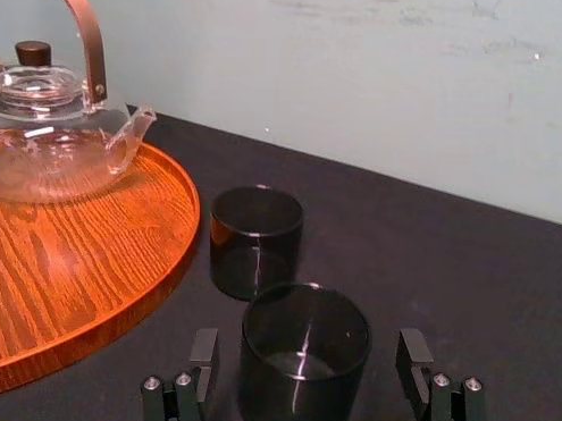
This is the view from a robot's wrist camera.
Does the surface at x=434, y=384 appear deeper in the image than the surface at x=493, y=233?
No
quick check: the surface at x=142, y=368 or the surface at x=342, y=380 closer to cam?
surface at x=342, y=380
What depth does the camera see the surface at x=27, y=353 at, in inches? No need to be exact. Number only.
9
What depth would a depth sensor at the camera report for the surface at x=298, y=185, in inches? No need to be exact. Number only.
18
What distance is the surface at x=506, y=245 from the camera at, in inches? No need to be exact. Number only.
16
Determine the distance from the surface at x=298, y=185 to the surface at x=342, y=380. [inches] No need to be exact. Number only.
11
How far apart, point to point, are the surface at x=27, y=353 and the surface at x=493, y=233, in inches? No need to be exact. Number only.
15
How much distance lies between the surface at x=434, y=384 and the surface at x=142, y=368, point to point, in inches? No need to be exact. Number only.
7
